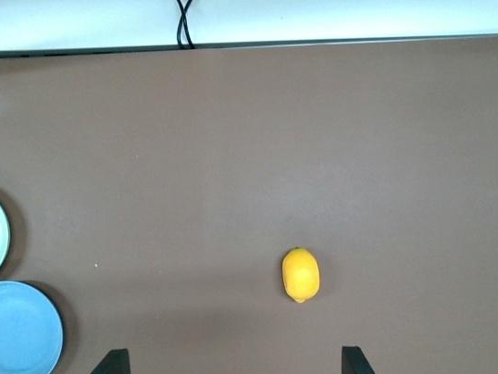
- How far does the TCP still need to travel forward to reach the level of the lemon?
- 41.6 cm.
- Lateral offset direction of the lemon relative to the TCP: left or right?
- Right.
